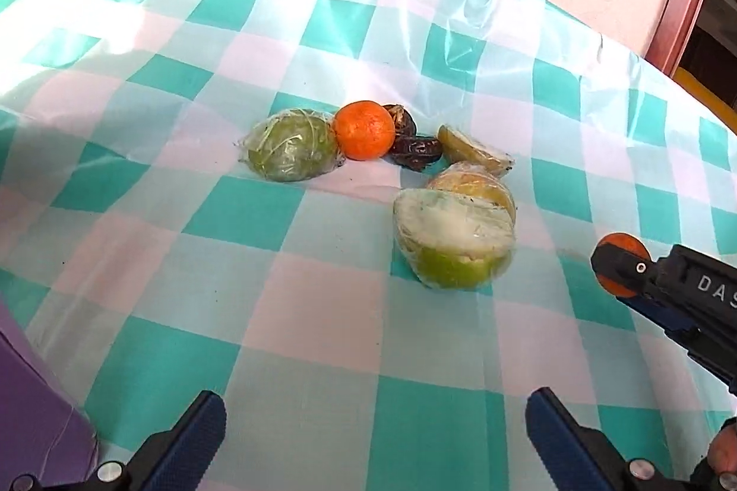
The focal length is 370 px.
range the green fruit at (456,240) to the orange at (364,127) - 12.1 cm.
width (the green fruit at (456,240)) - 5.5 cm.
